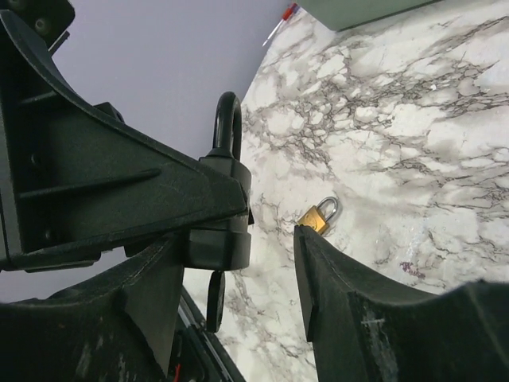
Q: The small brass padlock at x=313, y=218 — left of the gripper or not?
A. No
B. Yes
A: A
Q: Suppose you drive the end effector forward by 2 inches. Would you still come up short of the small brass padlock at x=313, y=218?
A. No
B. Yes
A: B
